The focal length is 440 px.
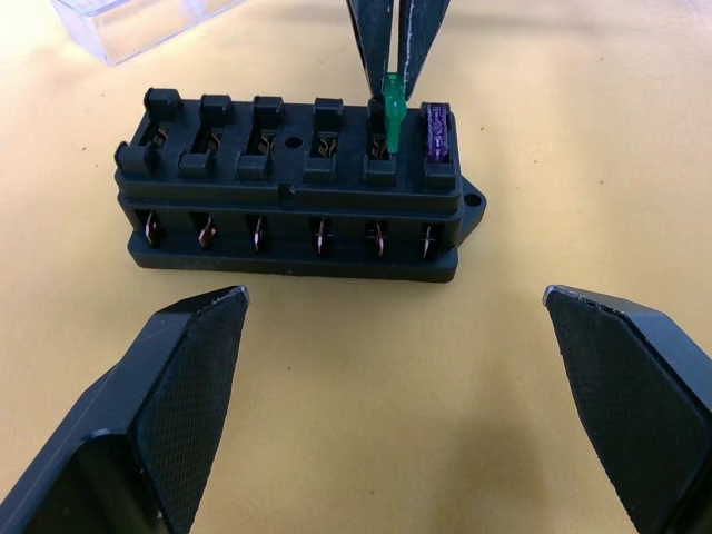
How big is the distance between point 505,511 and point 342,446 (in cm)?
3.8

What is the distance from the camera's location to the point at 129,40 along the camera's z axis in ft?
0.62

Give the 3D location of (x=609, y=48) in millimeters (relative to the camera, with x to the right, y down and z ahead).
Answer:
(112, -95, 190)

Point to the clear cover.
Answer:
[139, 19]

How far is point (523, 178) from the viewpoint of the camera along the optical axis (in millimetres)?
147

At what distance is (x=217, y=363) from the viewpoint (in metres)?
0.08

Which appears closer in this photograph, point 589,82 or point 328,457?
point 328,457

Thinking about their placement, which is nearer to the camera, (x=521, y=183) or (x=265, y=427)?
(x=265, y=427)

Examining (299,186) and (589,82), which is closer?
(299,186)

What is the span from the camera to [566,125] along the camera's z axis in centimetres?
16.2

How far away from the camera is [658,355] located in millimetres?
66

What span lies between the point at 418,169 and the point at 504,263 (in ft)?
0.13

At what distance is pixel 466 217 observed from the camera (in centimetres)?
12.9

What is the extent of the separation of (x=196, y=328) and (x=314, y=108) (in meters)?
0.07

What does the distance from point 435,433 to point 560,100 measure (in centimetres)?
13.8

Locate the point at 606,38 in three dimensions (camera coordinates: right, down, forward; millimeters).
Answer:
(114, -102, 195)

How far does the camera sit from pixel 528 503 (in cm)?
9.4

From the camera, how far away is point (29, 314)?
12.2 centimetres

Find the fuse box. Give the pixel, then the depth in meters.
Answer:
(292,189), 0.111 meters
